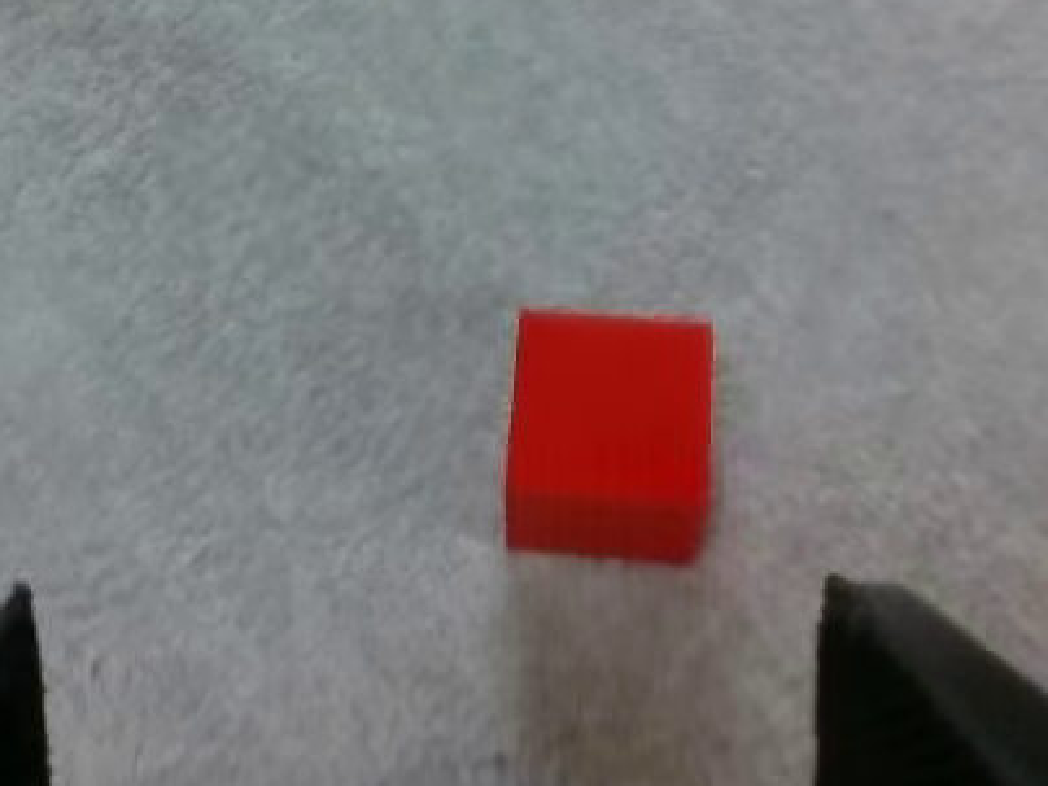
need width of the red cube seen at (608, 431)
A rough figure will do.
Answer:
I'd say 4 centimetres.
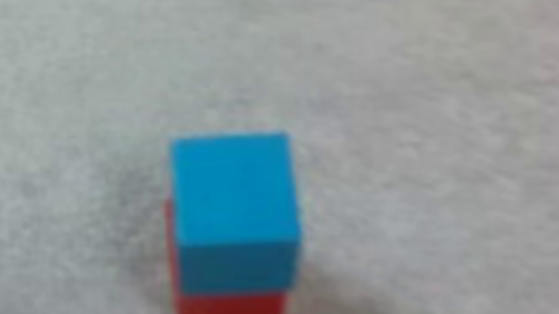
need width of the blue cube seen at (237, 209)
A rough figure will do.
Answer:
I'd say 4 centimetres.
